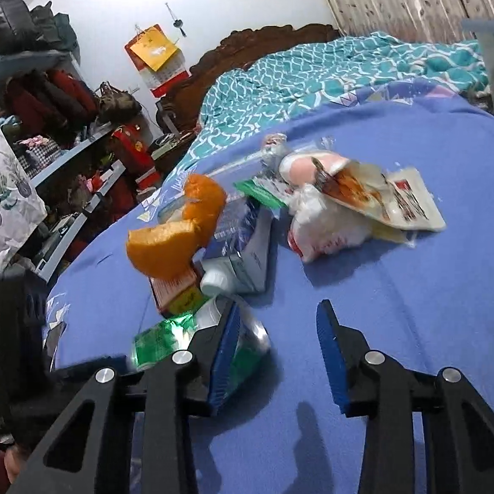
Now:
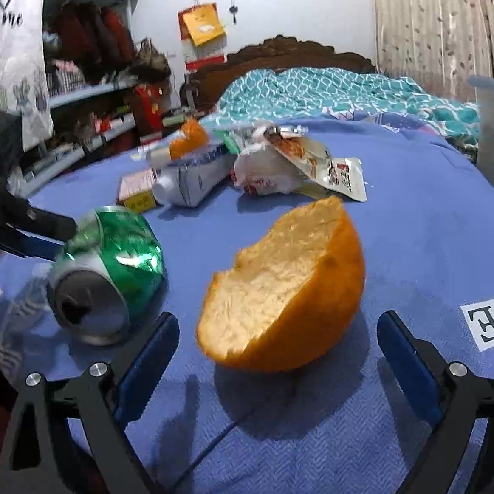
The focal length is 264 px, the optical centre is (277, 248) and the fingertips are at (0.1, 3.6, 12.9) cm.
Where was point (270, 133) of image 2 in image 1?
[322, 181]
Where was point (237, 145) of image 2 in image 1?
[272, 194]
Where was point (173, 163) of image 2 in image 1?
[213, 248]
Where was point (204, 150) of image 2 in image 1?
[236, 213]
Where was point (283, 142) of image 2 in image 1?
[340, 186]
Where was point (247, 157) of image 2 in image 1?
[309, 225]
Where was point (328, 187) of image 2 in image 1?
[406, 226]
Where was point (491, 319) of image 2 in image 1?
out of view
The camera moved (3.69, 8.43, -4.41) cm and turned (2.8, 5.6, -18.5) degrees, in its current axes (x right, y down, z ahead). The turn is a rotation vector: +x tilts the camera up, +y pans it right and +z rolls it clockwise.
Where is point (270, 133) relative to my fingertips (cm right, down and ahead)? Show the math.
Match in image 1: (322, 181)
Lens distortion: too large to triangulate
Estimated depth: about 25.5 cm
Right of the camera: about -0.7 cm
Down from the camera: about -12.0 cm
From the fingertips = (right, down, depth) - fingertips = (-0.7, -12.0, 25.5) - (0.1, 3.6, 12.9) = (-0.8, -15.6, 12.6) cm
If I closed now, would that point be between the fingertips? no
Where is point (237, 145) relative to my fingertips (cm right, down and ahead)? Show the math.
Match in image 1: (272, 194)
Lens distortion: too large to triangulate
Estimated depth: about 31.4 cm
Right of the camera: about -5.0 cm
Down from the camera: about -13.2 cm
From the fingertips = (right, down, depth) - fingertips = (-5.0, -13.2, 31.4) - (0.1, 3.6, 12.9) = (-5.1, -16.8, 18.5) cm
If I closed now, would that point be between the fingertips? no
